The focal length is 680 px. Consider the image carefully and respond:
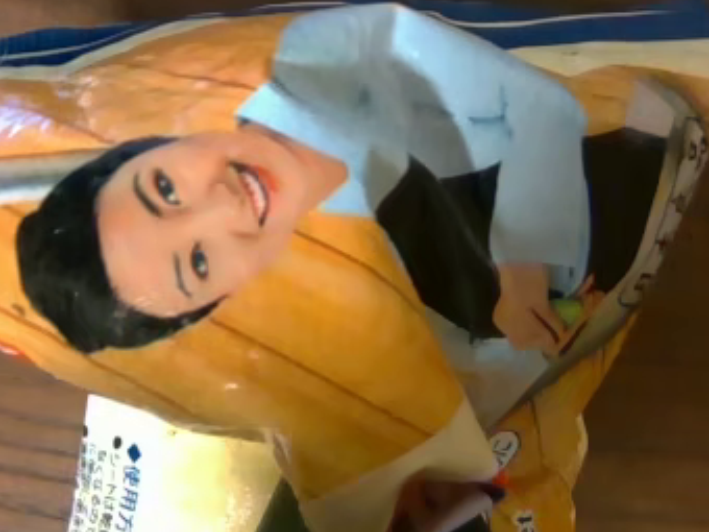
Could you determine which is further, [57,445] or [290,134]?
[57,445]

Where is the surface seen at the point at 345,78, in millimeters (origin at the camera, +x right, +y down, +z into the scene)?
(-1, -19, 68)

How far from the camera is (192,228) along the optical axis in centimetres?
6.4

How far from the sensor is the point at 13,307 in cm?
6.5

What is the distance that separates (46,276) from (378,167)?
0.111 feet

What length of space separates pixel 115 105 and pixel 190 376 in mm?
28

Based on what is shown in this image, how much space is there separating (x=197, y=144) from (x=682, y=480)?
4.07 inches

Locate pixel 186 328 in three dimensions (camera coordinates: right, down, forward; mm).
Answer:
(-16, 6, 65)

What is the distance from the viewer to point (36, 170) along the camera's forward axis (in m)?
0.065

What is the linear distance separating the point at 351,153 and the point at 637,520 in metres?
0.092

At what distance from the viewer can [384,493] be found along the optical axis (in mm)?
69

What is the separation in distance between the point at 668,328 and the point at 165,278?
93mm

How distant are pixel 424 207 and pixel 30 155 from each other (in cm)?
3.9

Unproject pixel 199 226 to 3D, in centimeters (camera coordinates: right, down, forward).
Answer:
(-1.5, -0.4, 6.4)

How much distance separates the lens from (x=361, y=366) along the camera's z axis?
0.218 feet

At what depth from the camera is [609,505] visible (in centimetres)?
12.1

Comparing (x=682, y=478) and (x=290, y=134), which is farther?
(x=682, y=478)

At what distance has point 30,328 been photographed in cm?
6.6

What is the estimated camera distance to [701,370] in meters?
0.119

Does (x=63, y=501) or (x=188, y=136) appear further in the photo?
(x=63, y=501)

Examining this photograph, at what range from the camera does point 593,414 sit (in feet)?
0.396
